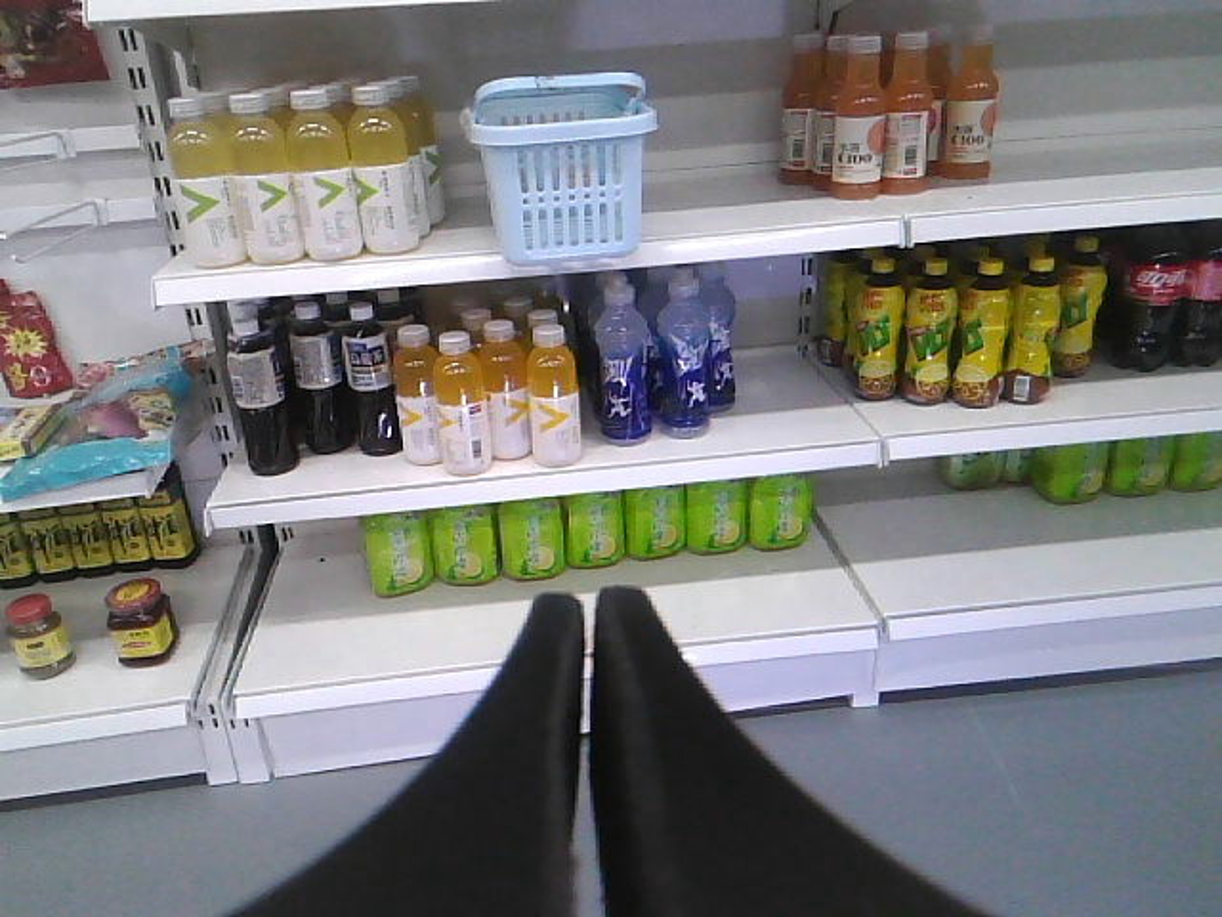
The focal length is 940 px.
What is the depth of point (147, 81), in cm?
130.6
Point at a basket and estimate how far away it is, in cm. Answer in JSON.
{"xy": [564, 167], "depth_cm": 98.4}
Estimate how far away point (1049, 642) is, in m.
1.370
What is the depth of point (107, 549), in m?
1.519
